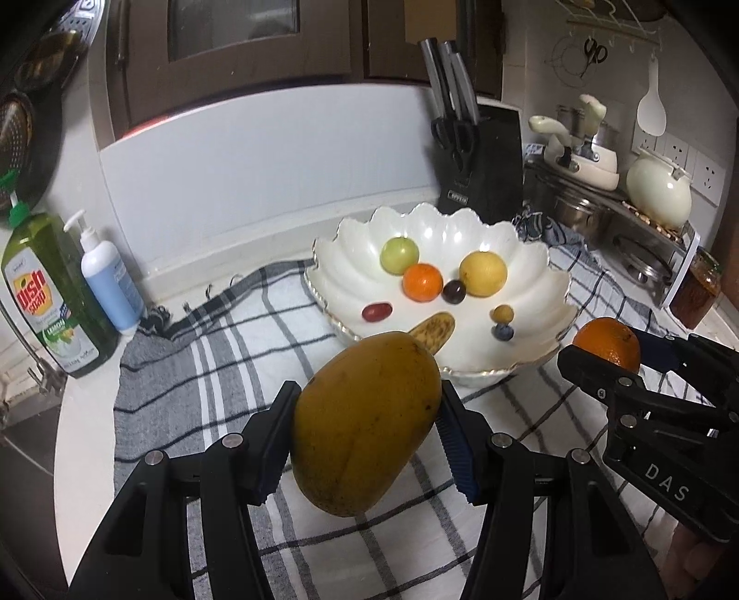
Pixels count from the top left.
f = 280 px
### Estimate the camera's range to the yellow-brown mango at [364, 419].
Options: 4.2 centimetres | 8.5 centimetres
8.5 centimetres

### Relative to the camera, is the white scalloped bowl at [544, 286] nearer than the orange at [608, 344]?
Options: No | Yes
No

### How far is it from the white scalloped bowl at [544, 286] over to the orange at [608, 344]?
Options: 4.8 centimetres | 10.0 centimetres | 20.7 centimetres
20.7 centimetres

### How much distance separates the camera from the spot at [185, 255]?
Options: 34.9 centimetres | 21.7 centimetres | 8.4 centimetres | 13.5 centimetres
34.9 centimetres

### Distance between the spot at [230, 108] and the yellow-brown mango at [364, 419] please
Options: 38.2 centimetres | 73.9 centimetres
38.2 centimetres

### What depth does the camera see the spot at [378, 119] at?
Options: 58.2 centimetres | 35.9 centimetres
35.9 centimetres

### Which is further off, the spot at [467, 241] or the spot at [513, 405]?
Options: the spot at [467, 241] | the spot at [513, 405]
the spot at [467, 241]

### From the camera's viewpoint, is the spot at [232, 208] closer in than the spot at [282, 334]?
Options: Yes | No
No

